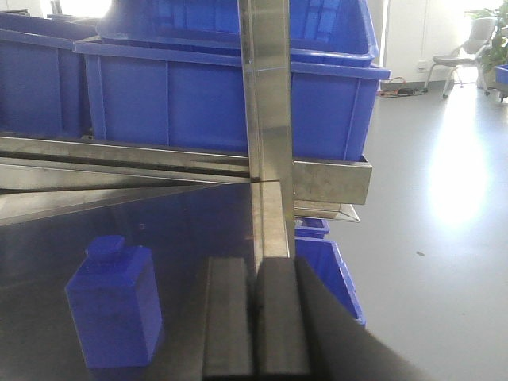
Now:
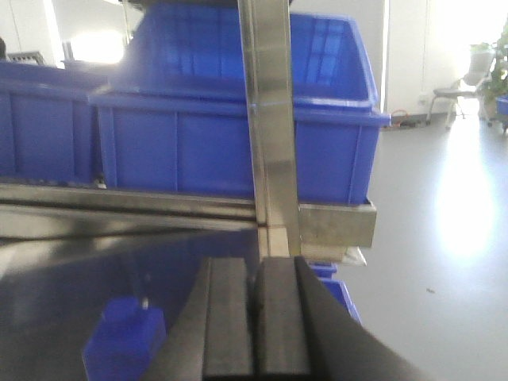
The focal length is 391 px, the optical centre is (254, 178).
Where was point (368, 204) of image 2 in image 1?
[364, 161]
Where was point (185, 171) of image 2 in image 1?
[177, 125]
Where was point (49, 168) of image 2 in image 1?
[36, 120]
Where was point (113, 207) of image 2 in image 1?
[103, 160]
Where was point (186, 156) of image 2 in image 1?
[178, 109]
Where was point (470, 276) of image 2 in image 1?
[460, 241]
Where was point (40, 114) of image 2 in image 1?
[25, 63]
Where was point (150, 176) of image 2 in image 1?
[141, 129]
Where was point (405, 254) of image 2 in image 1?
[397, 219]
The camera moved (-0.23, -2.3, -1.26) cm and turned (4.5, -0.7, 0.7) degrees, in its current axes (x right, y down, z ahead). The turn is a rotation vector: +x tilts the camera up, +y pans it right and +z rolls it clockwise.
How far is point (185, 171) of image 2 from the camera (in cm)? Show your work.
In image 1: (177, 125)
Lens distortion: small
Corrected for the turn = (177, 125) rotated by (-4.5, 0.7, -0.7) degrees = (182, 157)
Shift in y = 157 - 171 = -14 px
Pixels from centre = 157 - 178 = -21 px
Depth = (focal length · move down - pixels from centre · move ahead) / shift = (391 · (-2.3) - (-21) · (-1.26)) / (-14) = (-899.3 - 26.46) / (-14) = -925.76 / (-14) = 66.1 cm
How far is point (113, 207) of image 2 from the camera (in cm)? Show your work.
In image 1: (103, 160)
Lens distortion: small
Corrected for the turn = (103, 160) rotated by (-4.5, 0.7, -0.7) degrees = (108, 193)
Shift in y = 193 - 207 = -14 px
Pixels from centre = 193 - 178 = 15 px
Depth = (focal length · move down - pixels from centre · move ahead) / shift = (391 · (-2.3) - 15 · (-1.26)) / (-14) = (-899.3 - (-18.9)) / (-14) = -880.4 / (-14) = 62.9 cm
